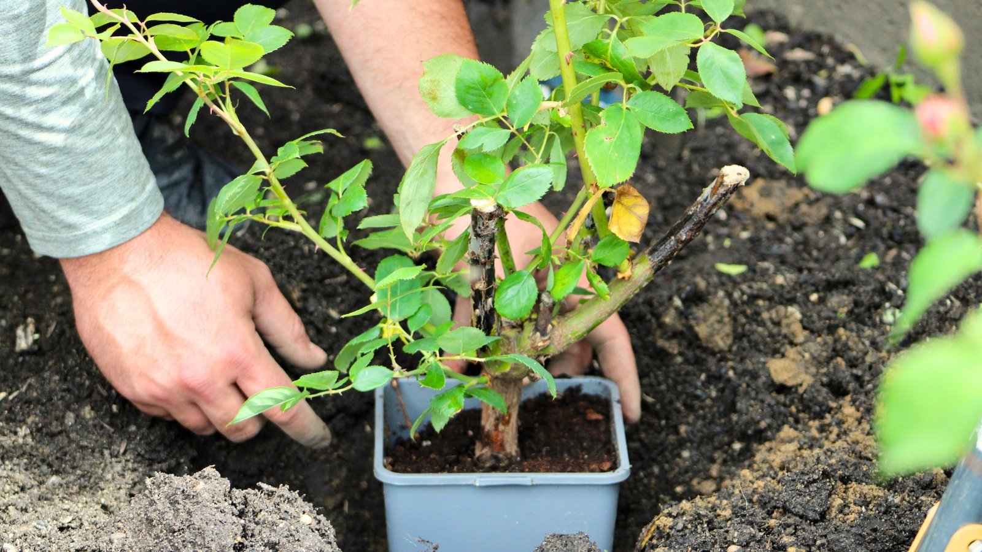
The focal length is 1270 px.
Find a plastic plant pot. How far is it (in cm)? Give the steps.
Pixel: (494, 494)
Edges: (376, 476), (618, 490)
Span in pixels = √((618 − 376)² + (490 − 476)²) = 242 px
Physical span ≈ 13.4 cm
Distance from the camera = focal length × physical span / span in pixels = 1270 × 13.4 / 242 = 70.3 cm
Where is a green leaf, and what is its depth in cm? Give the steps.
Pixel: (857, 145)
Edges: (798, 167), (916, 121)
Span in pixels = √((916 − 798)² + (167 − 121)²) = 127 px
Physical span ≈ 3.9 cm
Distance from the camera = focal length × physical span / span in pixels = 1270 × 3.9 / 127 = 39.0 cm
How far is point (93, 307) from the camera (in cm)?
72.9
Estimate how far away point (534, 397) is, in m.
0.785
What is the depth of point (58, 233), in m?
0.728
